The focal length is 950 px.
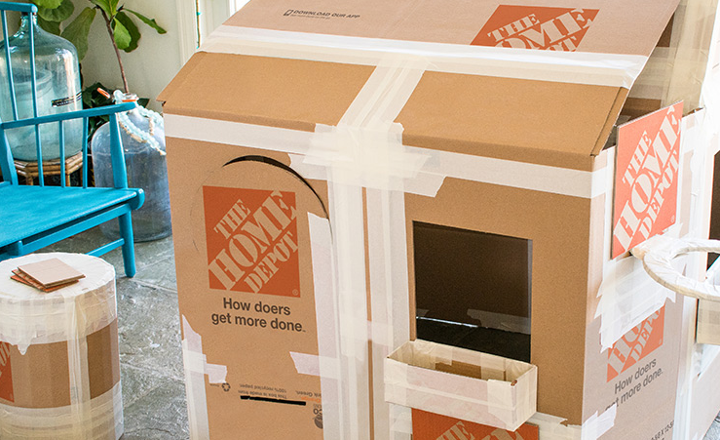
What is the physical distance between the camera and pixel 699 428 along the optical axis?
2086 millimetres

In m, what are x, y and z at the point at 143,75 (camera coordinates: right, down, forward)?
(-0.93, -0.62, 4.15)

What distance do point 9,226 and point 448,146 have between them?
1.56 metres

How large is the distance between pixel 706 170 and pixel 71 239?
97.3 inches

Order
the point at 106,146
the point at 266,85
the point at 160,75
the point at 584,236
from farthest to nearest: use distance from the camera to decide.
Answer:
1. the point at 160,75
2. the point at 106,146
3. the point at 266,85
4. the point at 584,236

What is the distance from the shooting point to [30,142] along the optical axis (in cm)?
367

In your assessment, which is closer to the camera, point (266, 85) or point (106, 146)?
point (266, 85)

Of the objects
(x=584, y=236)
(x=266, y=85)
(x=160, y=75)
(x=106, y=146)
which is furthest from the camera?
(x=160, y=75)

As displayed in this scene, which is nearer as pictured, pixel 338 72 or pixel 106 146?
pixel 338 72

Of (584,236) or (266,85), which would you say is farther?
(266,85)

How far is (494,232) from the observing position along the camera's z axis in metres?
1.60

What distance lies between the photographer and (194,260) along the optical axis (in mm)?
1887

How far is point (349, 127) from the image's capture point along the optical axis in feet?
5.53

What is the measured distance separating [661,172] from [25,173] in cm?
269

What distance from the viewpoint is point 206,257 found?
187 cm

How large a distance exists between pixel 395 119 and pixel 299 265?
34 centimetres

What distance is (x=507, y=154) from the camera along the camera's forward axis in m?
1.55

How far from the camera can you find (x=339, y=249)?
1.75 meters

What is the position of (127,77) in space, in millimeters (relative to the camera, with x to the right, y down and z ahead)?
(-1012, -618, 4201)

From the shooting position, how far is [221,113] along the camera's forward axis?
179 centimetres

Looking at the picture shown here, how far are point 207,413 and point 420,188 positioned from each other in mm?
708

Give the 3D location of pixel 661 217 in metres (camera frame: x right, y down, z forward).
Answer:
(0.55, -0.01, 1.71)

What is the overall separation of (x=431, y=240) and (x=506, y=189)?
82cm
